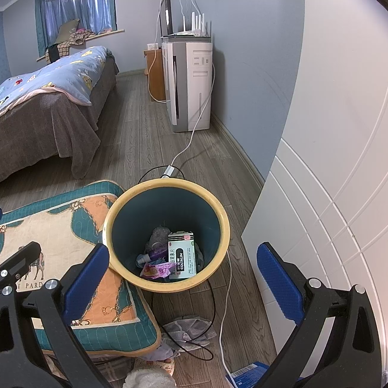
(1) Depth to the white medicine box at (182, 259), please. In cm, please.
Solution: The camera is 46 cm from the white medicine box at (182, 259).
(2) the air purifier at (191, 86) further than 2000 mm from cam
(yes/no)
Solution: no
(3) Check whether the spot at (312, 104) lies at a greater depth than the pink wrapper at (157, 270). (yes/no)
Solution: no
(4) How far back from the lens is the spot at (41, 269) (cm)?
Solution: Roughly 30 cm.
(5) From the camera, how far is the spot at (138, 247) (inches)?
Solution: Looks like 20 in.
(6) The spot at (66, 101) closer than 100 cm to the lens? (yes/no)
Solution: yes
